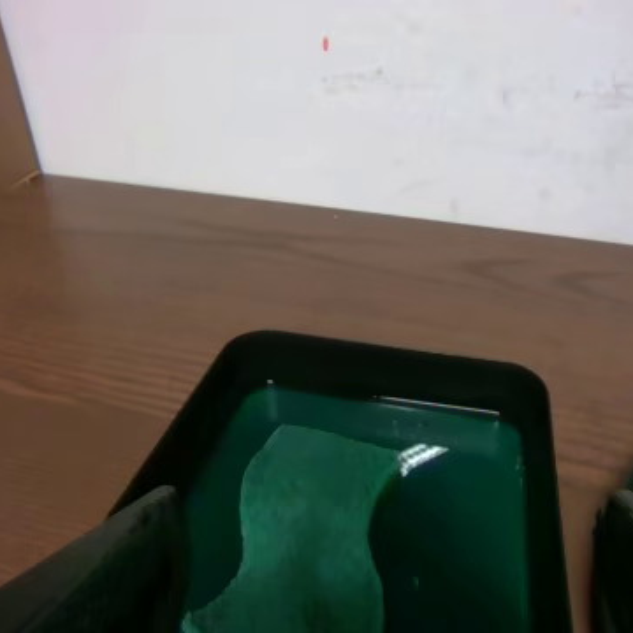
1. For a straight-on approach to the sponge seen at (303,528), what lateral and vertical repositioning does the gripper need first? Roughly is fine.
Adjust 0.04 m to the left and 0.12 m down.
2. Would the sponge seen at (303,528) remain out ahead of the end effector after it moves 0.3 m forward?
No.
